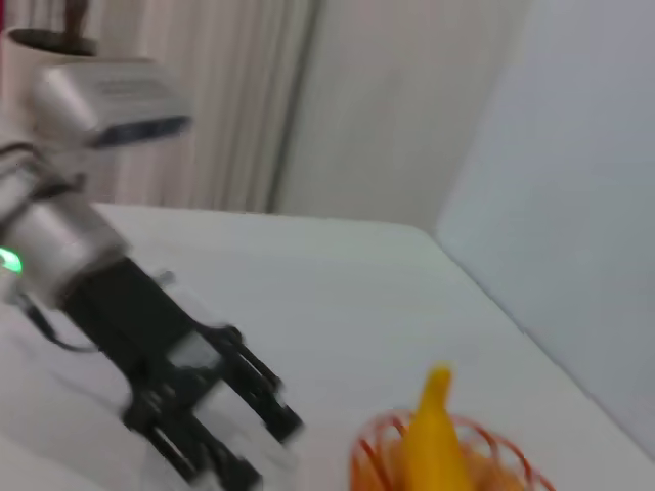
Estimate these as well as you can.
Input: How far is the spot at (x=411, y=330) from where the picture was taken?
Options: 57.9 cm | 35.3 cm
Output: 57.9 cm
Input: How far do you reckon the spot at (x=620, y=112) is from the spot at (x=413, y=325)?
Options: 93.2 cm | 26.8 cm | 50.0 cm
Output: 26.8 cm
Input: How far do you reckon the spot at (x=562, y=423) is from the spot at (x=400, y=293)?
Options: 37.4 cm | 19.4 cm | 10.1 cm | 71.9 cm
Output: 19.4 cm
